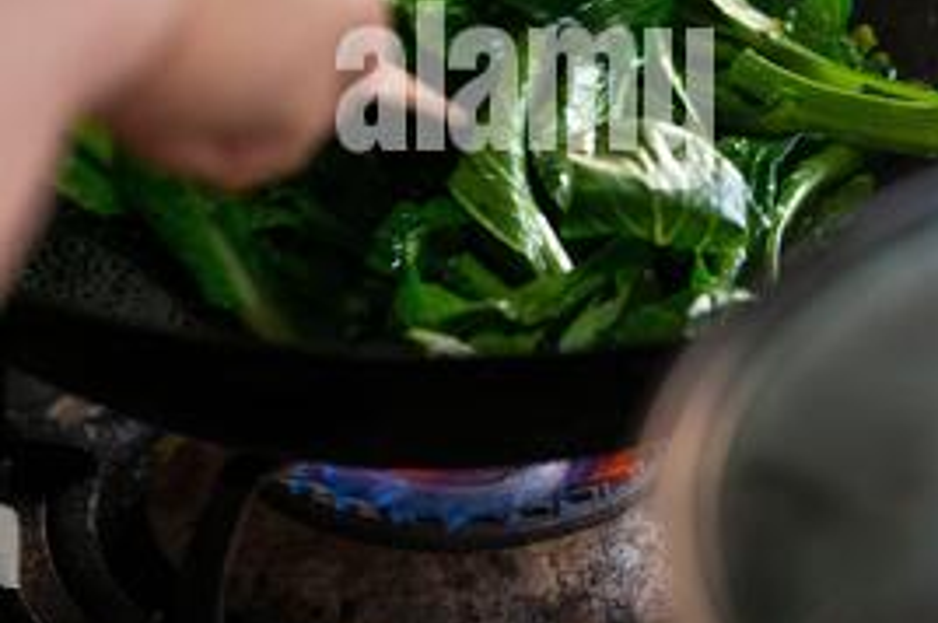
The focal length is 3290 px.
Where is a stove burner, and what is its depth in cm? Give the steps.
Position in the image: (463, 498)
Edge pixels: (271, 491), (635, 495)
Apparent size = sqrt((635 - 271)**2 + (495 - 491)**2) = 364 px
Physical size ~ 10.0 cm
Distance = focal length * physical size / apparent size = 3290 * 10.0 / 364 = 90.4 cm
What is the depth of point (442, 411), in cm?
77.5
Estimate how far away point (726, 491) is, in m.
0.678
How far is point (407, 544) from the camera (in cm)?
90.4
